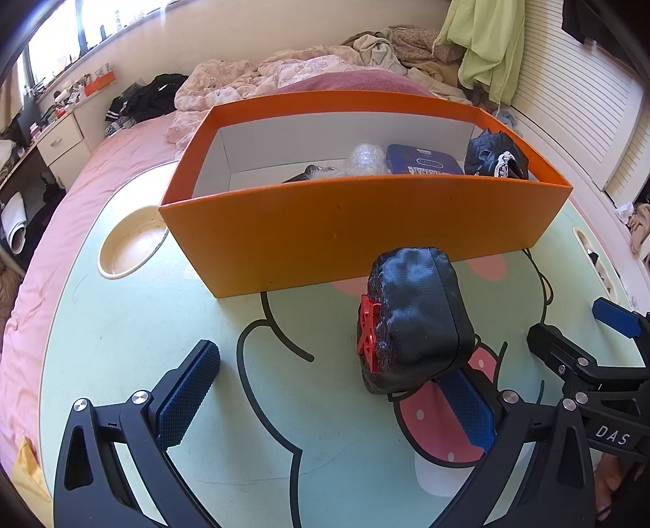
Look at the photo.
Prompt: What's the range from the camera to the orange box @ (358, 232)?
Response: Around 10.5 cm.

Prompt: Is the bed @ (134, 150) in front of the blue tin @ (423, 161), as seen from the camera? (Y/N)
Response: N.

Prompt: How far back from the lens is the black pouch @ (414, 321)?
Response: Around 7.0 cm.

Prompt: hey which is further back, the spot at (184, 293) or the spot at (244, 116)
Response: The spot at (244, 116).

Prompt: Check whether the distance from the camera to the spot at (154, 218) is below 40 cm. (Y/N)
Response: Y.

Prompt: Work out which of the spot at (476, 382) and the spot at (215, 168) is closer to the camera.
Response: The spot at (476, 382).

